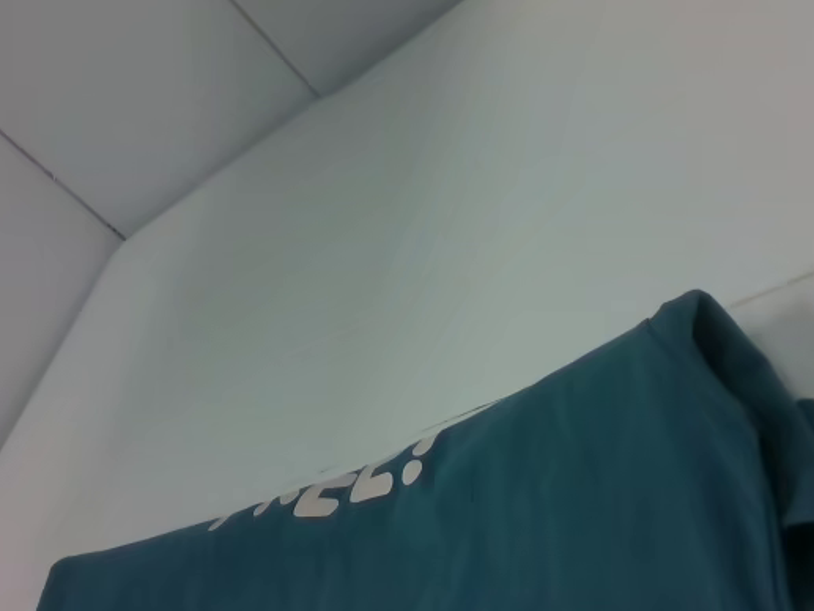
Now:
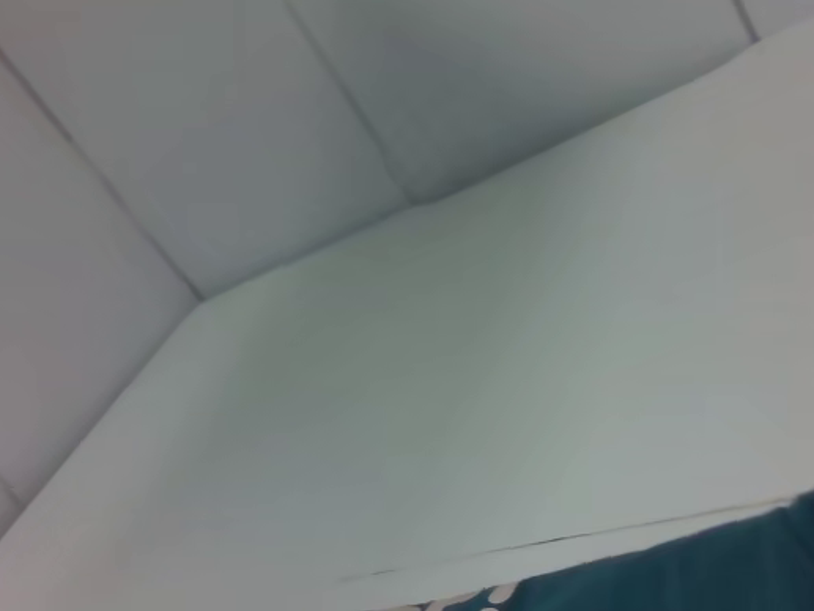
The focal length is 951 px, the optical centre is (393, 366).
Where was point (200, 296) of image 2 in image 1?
[122, 236]
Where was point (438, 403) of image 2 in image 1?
[353, 289]
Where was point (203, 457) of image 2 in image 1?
[146, 383]
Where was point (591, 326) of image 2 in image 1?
[483, 189]
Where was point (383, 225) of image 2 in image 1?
[286, 128]
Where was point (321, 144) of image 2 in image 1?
[209, 54]
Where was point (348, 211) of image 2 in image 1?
[250, 120]
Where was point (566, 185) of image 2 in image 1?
[451, 55]
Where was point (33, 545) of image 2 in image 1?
[1, 496]
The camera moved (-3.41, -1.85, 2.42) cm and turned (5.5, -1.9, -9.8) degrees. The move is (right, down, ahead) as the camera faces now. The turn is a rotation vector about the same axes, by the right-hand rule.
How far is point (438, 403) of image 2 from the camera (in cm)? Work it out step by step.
Match in image 1: (353, 289)
Lens distortion: small
Without the rotation = (353, 289) rotated by (-5.5, 1.9, 9.8) degrees = (390, 377)
Shift in x = 390 - 438 = -48 px
Pixels from centre = 390 - 393 = -3 px
Depth = (focal length * move right - pixels from centre * move ahead) / shift = (951 * (-3.41) - (-3) * 2.42) / (-48) = (-3242.91 - (-7.26)) / (-48) = -3235.65 / (-48) = 67.4 cm
